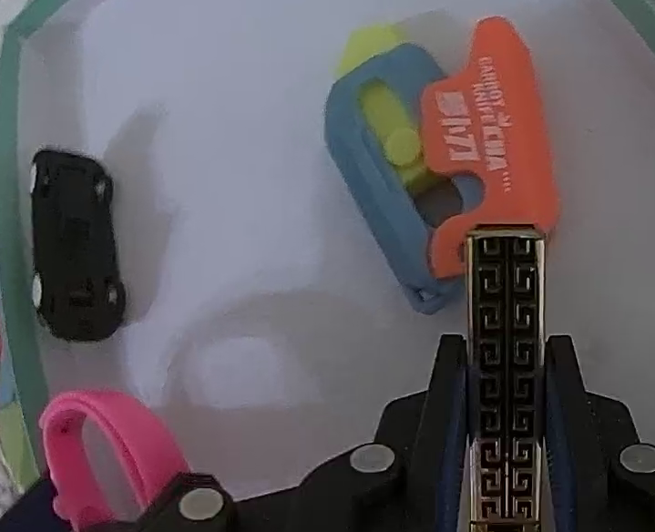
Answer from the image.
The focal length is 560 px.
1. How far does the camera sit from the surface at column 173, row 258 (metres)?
0.191 metres
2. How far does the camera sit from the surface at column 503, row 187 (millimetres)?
126 millimetres
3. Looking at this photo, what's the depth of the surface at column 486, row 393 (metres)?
0.109 metres
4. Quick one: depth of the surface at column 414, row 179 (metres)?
0.139 metres
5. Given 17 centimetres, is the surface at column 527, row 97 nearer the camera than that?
Yes
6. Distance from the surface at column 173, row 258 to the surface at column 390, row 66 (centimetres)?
9.8 centimetres
